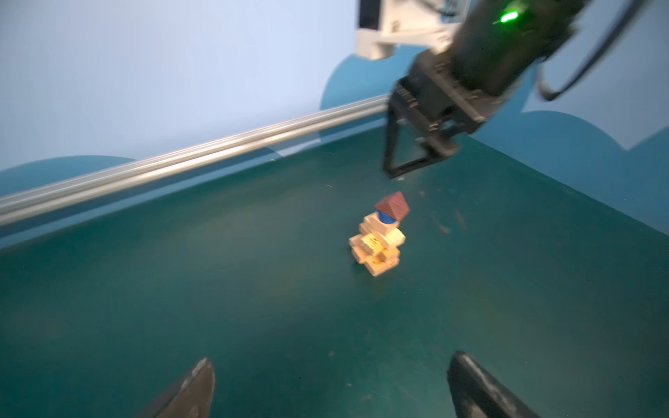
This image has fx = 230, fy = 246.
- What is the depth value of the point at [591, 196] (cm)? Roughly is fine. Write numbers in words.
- Fifty-three centimetres.
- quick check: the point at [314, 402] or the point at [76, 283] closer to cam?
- The point at [314, 402].
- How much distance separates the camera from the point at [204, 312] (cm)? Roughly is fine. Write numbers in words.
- Thirty-four centimetres.
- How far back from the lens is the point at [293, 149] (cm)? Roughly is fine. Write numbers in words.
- Sixty-two centimetres.
